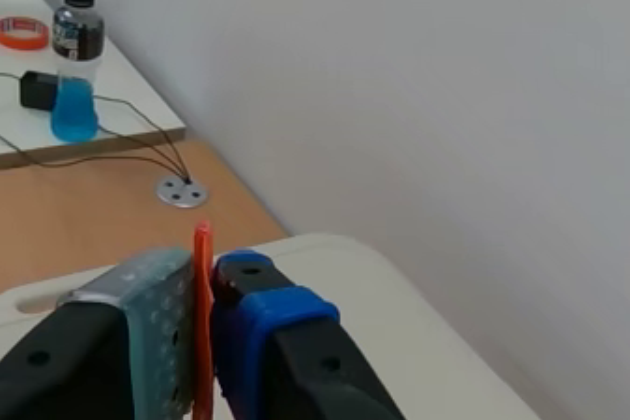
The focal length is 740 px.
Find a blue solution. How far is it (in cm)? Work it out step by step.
Pixel: (71, 120)
Opposite edges: (74, 79), (74, 140)
Span in pixels = 140 - 79 = 61 px
Actual span ≈ 8.9 cm
Depth = focal length * actual span / span in pixels = 740 * 8.9 / 61 = 108.0 cm
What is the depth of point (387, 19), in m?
0.790
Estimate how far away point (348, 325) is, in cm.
60.4
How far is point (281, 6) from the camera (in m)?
0.931
